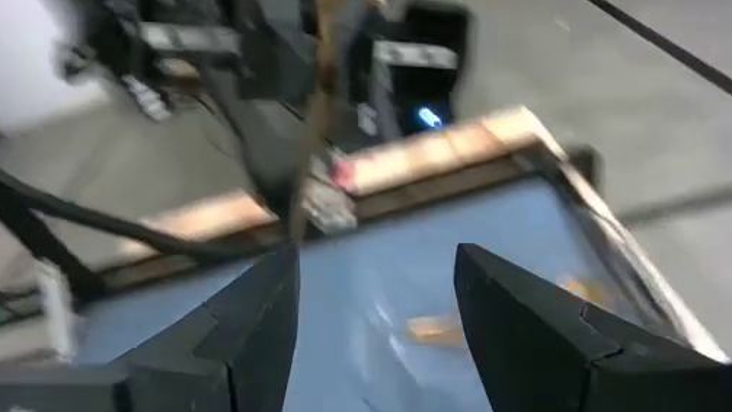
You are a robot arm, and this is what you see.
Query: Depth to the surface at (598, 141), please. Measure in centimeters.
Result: 196
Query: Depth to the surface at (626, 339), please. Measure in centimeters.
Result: 7
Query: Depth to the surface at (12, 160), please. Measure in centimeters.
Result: 398
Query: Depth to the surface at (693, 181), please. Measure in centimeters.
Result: 168
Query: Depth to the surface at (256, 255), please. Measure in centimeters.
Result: 72
